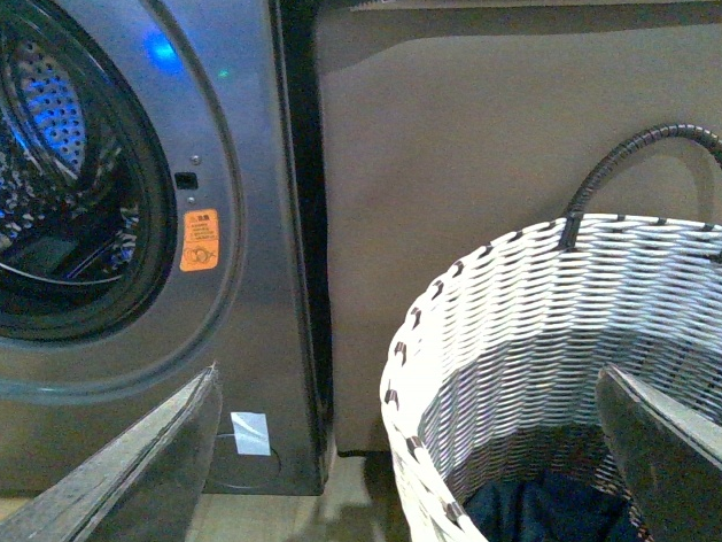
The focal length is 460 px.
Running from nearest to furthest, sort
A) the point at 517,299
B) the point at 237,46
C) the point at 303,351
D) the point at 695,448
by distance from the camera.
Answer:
the point at 695,448 < the point at 237,46 < the point at 517,299 < the point at 303,351

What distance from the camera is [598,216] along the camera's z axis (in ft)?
1.279

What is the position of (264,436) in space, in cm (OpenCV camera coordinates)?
(-11.7, 20.1, 55.2)

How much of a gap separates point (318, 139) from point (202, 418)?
0.358 metres

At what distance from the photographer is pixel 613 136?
369 millimetres

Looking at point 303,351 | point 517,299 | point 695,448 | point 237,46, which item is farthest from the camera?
point 303,351

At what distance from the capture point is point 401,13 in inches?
13.31

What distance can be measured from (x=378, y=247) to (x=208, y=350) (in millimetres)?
213

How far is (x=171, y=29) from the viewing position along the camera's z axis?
32.7cm

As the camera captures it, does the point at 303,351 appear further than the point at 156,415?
Yes

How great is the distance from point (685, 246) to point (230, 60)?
0.406 metres

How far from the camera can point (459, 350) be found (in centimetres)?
37.9

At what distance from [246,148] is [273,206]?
5.3 centimetres

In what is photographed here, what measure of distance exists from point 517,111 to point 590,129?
0.203ft

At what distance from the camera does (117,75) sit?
1.144 feet

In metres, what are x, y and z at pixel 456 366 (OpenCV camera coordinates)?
(0.082, 0.082, 0.391)

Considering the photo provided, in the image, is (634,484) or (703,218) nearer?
(634,484)

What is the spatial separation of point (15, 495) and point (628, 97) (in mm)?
881

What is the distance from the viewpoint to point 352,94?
369 millimetres

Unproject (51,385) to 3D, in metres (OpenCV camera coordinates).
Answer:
(-0.358, 0.132, 0.522)

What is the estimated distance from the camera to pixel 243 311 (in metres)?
0.456

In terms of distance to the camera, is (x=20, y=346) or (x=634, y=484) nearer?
(x=634, y=484)

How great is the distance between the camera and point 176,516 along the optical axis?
78 mm
